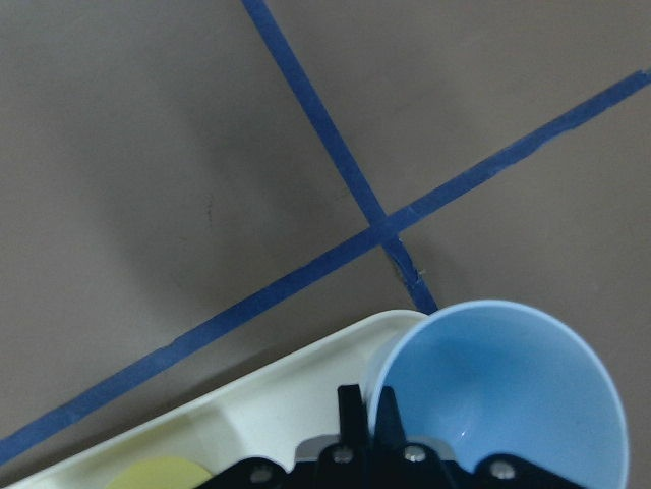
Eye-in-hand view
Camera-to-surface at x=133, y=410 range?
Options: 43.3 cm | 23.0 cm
23.0 cm
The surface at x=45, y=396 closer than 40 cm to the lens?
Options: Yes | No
Yes
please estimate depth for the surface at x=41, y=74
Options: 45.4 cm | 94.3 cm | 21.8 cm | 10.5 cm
21.8 cm
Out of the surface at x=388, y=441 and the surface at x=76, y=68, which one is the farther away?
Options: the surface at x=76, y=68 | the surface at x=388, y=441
the surface at x=76, y=68
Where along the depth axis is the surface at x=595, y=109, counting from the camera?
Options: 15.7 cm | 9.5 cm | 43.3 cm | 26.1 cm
26.1 cm
